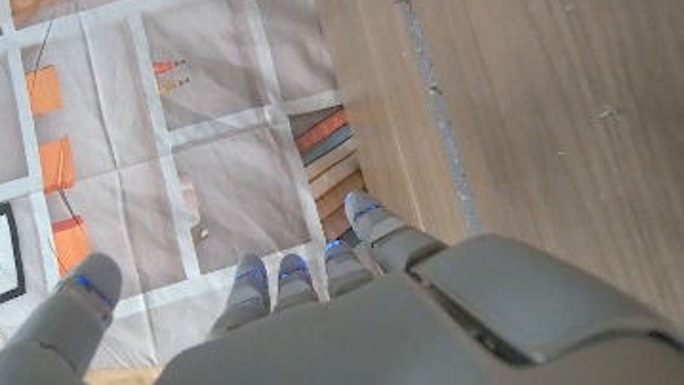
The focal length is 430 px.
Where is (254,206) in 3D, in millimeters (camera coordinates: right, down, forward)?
(-107, 16, 499)

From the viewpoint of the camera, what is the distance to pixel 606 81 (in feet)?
0.529

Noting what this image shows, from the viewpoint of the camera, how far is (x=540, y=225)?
0.219 meters

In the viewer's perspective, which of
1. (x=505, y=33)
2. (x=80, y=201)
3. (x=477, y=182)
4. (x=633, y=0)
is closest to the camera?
(x=633, y=0)

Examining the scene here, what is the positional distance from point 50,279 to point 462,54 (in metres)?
0.480

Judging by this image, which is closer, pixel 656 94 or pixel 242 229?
pixel 656 94

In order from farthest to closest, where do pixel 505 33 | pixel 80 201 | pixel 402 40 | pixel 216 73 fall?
pixel 216 73, pixel 80 201, pixel 402 40, pixel 505 33

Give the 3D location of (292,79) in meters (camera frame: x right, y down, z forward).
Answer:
(-0.067, -0.133, 0.546)

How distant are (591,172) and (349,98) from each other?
355 mm

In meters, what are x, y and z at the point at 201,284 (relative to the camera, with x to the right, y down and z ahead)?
(-0.164, 0.098, 0.470)

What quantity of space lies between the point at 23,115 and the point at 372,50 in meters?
0.433

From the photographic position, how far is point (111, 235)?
18.40 inches

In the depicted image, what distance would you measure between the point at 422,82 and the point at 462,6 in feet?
0.241

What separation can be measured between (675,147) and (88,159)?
529mm

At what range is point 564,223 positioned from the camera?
0.202 meters

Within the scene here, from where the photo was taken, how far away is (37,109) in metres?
0.484

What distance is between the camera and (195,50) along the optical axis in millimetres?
530

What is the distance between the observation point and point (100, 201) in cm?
47.3

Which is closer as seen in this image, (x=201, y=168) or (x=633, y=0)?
(x=633, y=0)

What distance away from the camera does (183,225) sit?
1.579 ft

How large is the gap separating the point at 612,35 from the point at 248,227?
40.0cm

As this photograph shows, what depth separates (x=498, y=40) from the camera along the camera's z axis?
0.698ft

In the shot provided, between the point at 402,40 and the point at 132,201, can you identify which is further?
the point at 132,201
